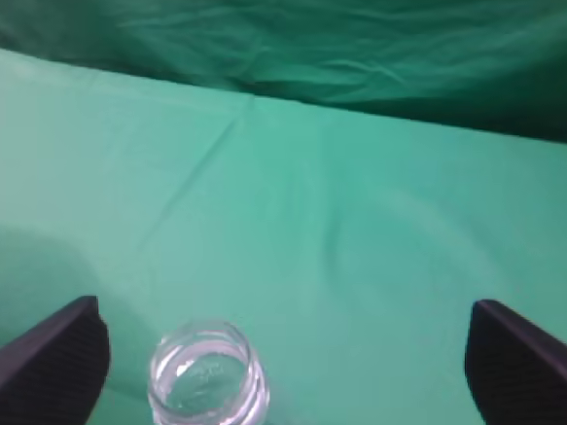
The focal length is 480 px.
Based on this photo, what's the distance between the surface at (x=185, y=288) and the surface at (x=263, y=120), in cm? Approximately 21.9 cm.
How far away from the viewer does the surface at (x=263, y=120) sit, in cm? That's 50.6 cm.
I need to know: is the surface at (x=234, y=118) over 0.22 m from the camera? yes
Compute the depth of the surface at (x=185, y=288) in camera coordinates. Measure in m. 0.359 m.
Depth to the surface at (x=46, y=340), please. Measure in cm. 9.3 cm.
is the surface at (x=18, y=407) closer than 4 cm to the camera no
